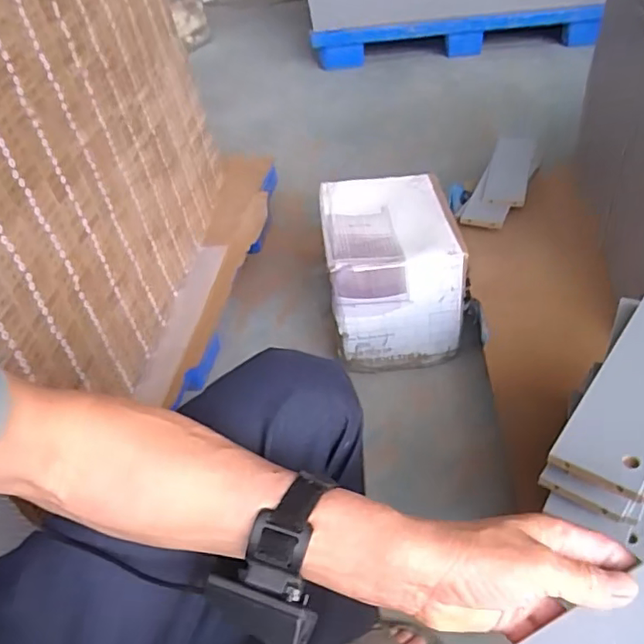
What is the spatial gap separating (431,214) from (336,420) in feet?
2.229

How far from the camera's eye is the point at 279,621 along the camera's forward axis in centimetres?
32.7

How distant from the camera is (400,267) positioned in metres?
0.923

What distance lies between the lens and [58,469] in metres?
0.350

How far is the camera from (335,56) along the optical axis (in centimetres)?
226.7

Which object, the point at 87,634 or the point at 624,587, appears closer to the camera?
the point at 624,587

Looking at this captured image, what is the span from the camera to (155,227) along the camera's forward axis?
1029 millimetres

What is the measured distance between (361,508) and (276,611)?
3.14 inches

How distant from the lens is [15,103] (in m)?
0.717

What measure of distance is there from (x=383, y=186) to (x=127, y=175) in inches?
17.88

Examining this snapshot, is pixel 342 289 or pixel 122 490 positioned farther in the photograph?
pixel 342 289

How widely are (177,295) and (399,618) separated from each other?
2.227ft

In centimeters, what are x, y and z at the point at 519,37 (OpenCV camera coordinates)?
(70.0, -97.0, 207.6)

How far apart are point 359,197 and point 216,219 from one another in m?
0.382

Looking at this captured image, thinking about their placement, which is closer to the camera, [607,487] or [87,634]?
[87,634]

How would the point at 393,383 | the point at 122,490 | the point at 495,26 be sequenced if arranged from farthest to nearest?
1. the point at 495,26
2. the point at 393,383
3. the point at 122,490

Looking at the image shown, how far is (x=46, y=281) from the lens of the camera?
2.432 feet

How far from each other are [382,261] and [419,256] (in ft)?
0.197

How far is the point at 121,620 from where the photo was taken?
379mm

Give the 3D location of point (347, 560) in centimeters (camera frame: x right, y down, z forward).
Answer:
(1.6, 14.0, 32.2)

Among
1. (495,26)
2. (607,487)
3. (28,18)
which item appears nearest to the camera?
(607,487)

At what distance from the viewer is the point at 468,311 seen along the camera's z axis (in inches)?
40.31

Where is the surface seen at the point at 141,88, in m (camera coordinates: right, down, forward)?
(-0.292, -0.379, 1.042)
